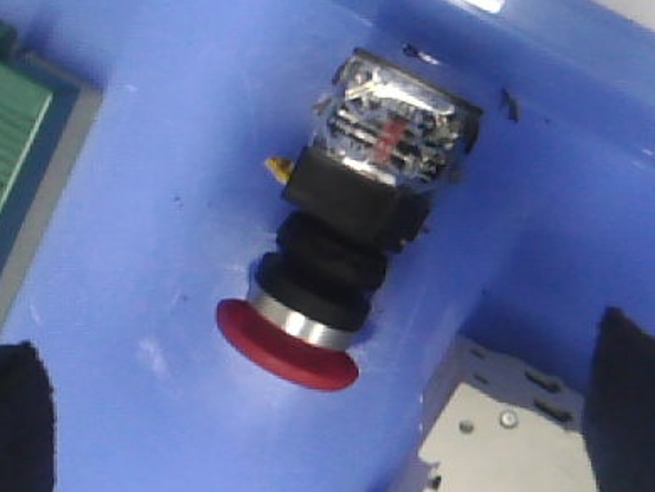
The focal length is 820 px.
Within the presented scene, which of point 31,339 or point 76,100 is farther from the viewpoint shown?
point 31,339

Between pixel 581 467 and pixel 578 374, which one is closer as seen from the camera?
pixel 581 467

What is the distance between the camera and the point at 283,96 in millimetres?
217

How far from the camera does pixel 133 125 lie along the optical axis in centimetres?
22.4

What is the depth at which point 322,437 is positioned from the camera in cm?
23.3

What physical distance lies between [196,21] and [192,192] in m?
0.05

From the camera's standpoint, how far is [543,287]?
0.22m

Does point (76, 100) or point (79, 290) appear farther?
point (79, 290)

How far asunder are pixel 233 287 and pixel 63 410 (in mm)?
63

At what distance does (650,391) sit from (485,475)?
0.318 feet

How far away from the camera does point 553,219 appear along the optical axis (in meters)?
0.21

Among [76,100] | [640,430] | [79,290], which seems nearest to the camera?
[640,430]

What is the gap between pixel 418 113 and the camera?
18.6cm

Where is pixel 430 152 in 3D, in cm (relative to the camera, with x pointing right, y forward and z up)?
(2.3, 18.7, 2.1)

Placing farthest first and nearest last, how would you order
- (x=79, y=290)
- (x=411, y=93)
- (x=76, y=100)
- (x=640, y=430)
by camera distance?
1. (x=79, y=290)
2. (x=76, y=100)
3. (x=411, y=93)
4. (x=640, y=430)

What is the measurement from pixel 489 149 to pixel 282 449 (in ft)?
0.33

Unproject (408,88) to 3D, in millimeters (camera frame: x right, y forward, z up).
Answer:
(18, 186, 36)

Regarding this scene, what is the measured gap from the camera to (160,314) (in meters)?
0.23

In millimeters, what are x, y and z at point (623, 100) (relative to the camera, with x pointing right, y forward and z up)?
(66, 185, 33)

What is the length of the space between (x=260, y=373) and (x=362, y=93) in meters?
0.09

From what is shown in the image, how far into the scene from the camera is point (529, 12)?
18.0 centimetres

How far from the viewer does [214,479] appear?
24.0 cm
